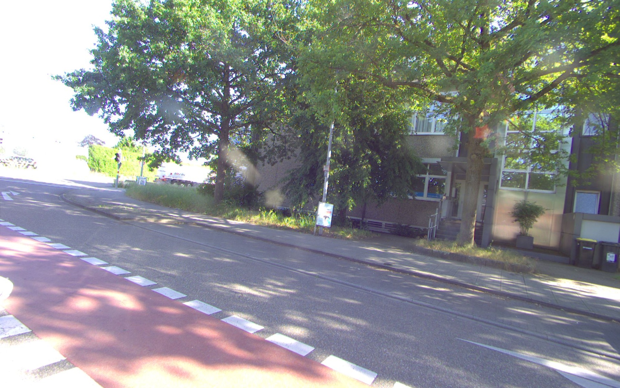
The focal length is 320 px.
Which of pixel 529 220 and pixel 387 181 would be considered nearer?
pixel 387 181

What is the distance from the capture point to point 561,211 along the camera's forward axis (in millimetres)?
15398

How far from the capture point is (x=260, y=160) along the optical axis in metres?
21.9

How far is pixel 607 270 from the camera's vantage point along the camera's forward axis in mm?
11599

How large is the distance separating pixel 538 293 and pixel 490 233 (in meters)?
7.64

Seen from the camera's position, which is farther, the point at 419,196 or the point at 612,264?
the point at 419,196

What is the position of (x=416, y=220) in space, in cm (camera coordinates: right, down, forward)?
(630, 104, 1903)

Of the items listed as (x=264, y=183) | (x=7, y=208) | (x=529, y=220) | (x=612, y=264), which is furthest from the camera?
(x=264, y=183)

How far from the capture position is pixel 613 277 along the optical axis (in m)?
10.3

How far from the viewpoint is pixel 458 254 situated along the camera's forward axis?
998 cm

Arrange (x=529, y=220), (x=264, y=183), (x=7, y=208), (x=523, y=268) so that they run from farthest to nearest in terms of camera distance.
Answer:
1. (x=264, y=183)
2. (x=529, y=220)
3. (x=7, y=208)
4. (x=523, y=268)

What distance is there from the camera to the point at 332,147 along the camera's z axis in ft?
43.9

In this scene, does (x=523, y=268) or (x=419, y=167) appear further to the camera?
(x=419, y=167)

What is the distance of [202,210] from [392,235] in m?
9.82

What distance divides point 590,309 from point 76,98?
1810 cm

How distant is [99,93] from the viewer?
12.3 metres

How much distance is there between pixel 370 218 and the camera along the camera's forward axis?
20.6 metres

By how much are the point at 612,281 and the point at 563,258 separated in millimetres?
3293

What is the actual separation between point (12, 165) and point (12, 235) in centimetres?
4103

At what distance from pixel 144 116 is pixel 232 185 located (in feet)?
19.0

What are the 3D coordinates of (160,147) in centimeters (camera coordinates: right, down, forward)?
(-846, -295, 1792)

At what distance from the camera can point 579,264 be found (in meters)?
11.9

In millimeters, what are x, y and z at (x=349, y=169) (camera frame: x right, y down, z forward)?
(1695, -1399, 14103)
